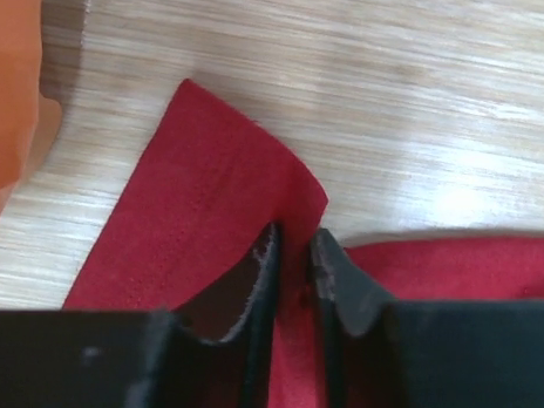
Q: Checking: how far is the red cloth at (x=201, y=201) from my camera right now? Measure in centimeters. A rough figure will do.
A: 15
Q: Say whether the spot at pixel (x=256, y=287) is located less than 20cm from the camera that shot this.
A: yes
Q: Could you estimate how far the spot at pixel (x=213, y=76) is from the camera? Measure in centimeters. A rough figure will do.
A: 14
